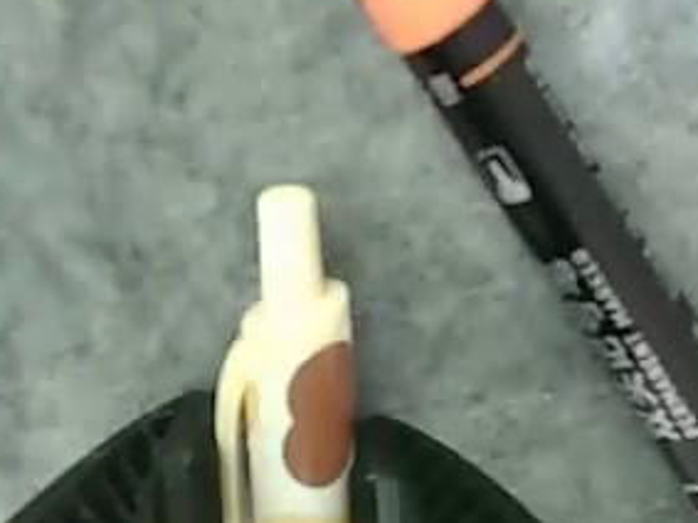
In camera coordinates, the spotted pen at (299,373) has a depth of 10.2 cm.
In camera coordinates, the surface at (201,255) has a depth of 11.3 cm.
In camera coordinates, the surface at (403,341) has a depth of 11.7 cm.
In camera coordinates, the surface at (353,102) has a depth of 10.6 cm.
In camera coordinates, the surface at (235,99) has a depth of 10.6 cm.
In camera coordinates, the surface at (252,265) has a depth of 11.3 cm.
